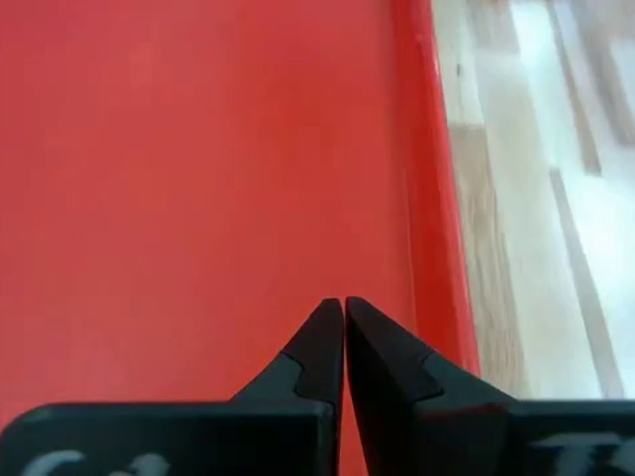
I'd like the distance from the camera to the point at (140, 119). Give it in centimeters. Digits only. 23.6
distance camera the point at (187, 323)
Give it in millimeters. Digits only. 202
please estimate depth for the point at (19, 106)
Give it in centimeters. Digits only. 22.2
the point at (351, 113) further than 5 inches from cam yes
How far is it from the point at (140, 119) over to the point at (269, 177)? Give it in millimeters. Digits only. 79
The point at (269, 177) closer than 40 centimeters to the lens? yes
